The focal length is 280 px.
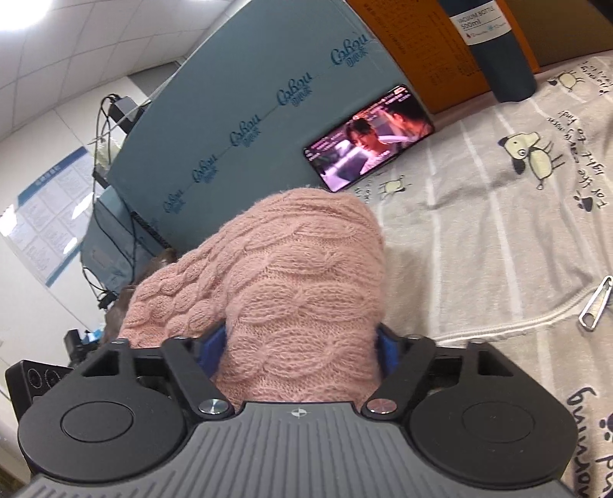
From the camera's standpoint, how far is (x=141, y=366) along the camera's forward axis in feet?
0.246

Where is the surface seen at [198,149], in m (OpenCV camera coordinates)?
(-0.142, -0.153, 0.375)

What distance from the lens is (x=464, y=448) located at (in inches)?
1.49

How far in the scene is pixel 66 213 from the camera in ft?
6.188

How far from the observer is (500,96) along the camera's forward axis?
0.228 metres

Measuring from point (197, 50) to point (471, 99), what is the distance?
0.371 m

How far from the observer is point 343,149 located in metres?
0.335

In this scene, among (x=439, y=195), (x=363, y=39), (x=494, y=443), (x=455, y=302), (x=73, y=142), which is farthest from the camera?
(x=73, y=142)

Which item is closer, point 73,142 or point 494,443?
point 494,443

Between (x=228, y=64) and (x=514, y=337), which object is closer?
(x=514, y=337)

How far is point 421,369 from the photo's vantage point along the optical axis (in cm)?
7.0

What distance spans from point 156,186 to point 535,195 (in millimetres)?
482

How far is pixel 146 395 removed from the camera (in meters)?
0.055

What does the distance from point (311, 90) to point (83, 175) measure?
274.3cm

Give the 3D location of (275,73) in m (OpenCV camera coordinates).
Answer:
(-0.026, -0.225, 0.301)

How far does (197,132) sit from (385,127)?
0.826 feet

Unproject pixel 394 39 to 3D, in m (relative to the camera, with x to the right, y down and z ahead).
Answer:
(0.130, -0.289, 0.283)

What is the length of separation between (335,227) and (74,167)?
294.3cm

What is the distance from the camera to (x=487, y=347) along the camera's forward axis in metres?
0.075

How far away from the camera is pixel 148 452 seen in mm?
38

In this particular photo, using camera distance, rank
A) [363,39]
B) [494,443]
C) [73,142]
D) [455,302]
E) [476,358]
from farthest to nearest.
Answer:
[73,142] → [363,39] → [455,302] → [476,358] → [494,443]

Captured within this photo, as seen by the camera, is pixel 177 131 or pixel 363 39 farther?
pixel 177 131

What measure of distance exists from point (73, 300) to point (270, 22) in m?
2.406
